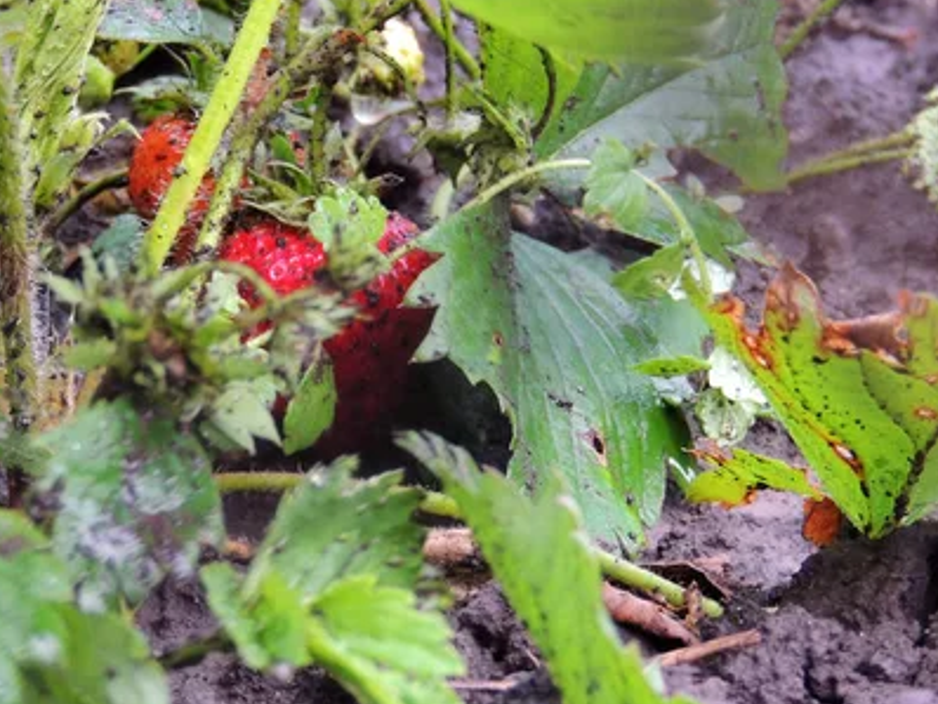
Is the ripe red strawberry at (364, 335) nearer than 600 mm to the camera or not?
yes

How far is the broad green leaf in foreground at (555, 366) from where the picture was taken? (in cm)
approximately 30.1 cm

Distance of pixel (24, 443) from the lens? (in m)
approximately 0.261 m

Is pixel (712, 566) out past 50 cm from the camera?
no

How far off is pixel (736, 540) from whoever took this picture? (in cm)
approximately 30.4 cm

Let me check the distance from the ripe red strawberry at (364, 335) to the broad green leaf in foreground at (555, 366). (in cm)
approximately 3.0 cm

